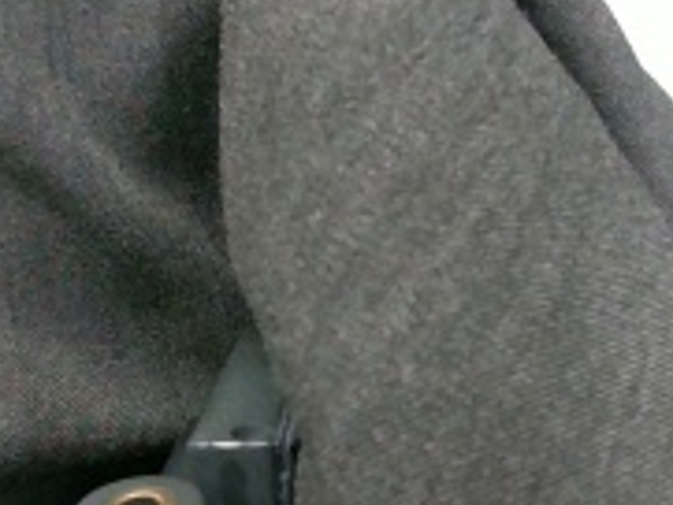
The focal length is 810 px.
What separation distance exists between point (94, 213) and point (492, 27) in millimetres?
52

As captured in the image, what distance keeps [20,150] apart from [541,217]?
0.211ft

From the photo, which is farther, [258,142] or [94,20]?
[94,20]

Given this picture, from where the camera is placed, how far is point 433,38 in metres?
0.076

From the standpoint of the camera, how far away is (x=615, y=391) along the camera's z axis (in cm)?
6.6

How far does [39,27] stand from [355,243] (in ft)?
0.178

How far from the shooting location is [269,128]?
0.079 m

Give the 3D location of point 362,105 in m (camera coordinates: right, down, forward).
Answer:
(0.003, -0.013, 0.075)

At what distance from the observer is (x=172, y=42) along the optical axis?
0.103 meters

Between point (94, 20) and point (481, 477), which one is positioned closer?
point (481, 477)

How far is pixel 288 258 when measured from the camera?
7.6 cm

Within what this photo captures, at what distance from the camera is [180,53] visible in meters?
0.104

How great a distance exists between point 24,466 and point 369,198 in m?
0.053

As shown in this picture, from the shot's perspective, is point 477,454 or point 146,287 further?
point 146,287

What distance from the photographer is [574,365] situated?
67mm

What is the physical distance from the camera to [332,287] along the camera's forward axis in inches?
2.87

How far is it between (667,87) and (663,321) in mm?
278

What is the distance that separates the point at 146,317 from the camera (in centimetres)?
10.1

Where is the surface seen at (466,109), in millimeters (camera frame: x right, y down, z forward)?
(12, -13, 73)

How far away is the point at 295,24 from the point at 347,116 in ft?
0.038

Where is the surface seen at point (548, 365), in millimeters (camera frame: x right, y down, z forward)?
(18, 10, 67)
